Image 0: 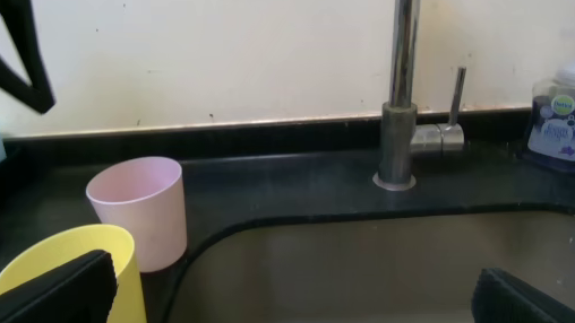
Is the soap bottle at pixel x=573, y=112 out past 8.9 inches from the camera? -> yes
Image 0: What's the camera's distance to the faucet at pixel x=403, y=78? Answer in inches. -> 14.7 inches
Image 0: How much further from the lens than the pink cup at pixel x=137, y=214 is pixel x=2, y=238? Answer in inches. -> 3.5 inches
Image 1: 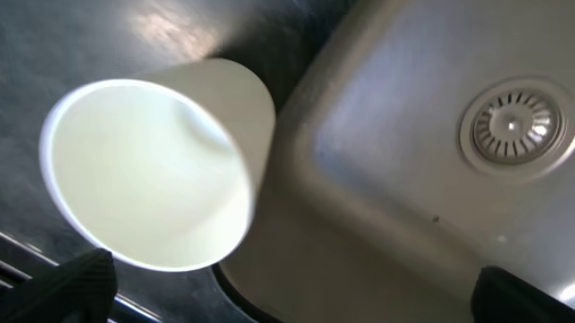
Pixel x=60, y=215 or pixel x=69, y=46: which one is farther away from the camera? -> pixel x=60, y=215
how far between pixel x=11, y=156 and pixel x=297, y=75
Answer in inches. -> 8.0 inches
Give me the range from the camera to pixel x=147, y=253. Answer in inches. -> 5.6 inches
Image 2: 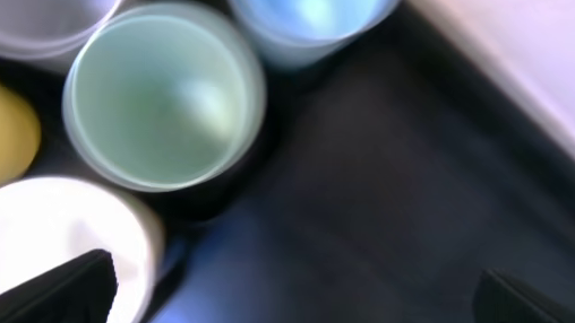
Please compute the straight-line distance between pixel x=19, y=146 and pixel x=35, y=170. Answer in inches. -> 1.2 inches
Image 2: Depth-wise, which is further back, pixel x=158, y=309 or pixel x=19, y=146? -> pixel x=158, y=309
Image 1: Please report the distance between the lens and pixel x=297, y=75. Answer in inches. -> 7.7 inches
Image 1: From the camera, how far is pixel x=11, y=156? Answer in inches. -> 9.9 inches
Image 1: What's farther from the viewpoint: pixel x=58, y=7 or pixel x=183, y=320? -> pixel x=183, y=320
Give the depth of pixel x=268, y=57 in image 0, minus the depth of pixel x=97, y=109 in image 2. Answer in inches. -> 12.7 inches
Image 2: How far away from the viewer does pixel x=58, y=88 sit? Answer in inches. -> 8.5 inches
